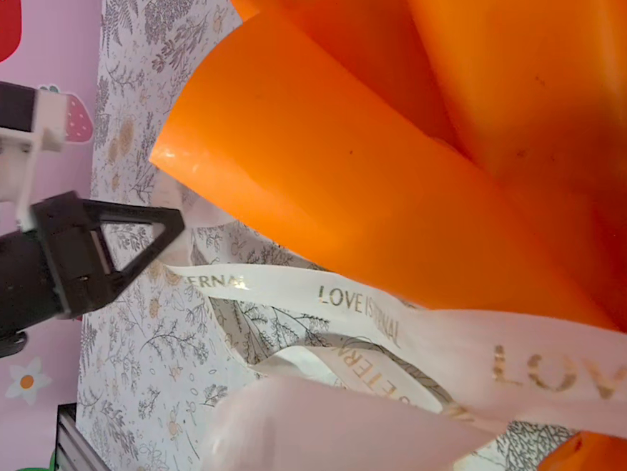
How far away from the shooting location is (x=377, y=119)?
147 mm

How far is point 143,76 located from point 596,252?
45.7 cm

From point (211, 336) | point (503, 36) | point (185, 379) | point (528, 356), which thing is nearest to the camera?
point (528, 356)

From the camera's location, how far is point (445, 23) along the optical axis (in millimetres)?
157

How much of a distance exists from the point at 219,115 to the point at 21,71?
0.62 metres

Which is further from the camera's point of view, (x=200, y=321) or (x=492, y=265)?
(x=200, y=321)

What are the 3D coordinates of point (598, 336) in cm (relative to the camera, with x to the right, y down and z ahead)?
(6.4, 2.2, 13.1)

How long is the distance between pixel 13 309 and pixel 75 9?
0.55 metres

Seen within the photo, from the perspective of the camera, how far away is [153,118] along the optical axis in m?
0.48

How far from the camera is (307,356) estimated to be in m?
0.29

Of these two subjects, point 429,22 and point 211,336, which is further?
point 211,336

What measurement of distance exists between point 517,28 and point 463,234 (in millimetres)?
57

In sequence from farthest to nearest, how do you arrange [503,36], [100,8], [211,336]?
[100,8], [211,336], [503,36]

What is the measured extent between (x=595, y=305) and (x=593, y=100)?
5.2 cm

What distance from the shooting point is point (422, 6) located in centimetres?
15.9

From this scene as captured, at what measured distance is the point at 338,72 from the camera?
0.501 feet

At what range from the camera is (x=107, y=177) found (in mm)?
558

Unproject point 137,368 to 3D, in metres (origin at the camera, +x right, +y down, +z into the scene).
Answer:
(-0.182, 0.129, 0.468)

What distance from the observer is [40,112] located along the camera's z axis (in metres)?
0.28

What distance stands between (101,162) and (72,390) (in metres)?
0.33

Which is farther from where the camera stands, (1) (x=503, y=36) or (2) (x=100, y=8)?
(2) (x=100, y=8)

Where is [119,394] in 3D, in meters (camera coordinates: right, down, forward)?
(-0.216, 0.165, 0.497)

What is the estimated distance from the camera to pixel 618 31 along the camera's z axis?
145mm
